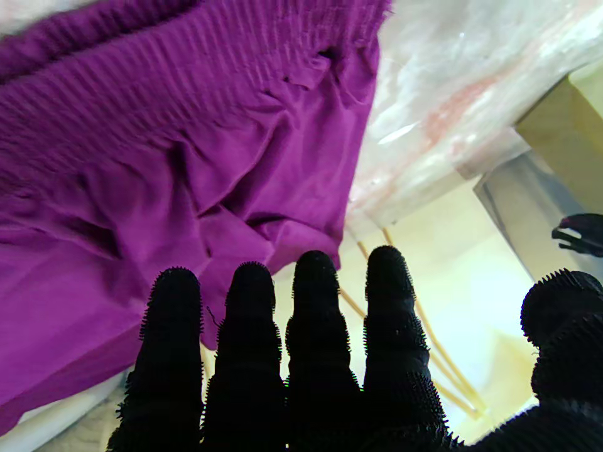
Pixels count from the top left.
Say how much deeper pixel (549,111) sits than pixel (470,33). 230 millimetres
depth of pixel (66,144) 123 millimetres
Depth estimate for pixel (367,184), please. 373 millimetres
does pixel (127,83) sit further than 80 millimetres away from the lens Yes
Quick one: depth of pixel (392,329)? 98 millimetres
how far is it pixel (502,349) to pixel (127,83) 787 millimetres
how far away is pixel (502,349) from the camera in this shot 672 millimetres
